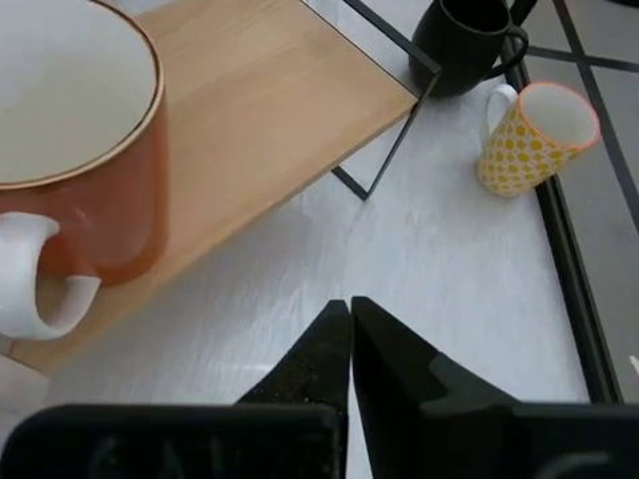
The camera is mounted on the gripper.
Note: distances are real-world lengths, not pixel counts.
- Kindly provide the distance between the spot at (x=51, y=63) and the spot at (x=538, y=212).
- 50.4 centimetres.
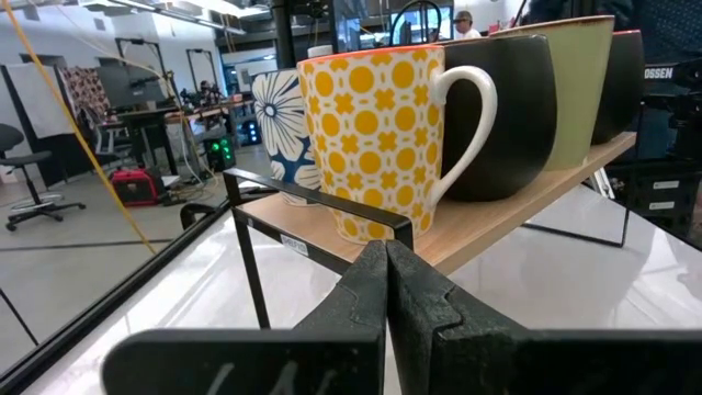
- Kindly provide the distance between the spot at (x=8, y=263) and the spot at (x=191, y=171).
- 169.6 centimetres.
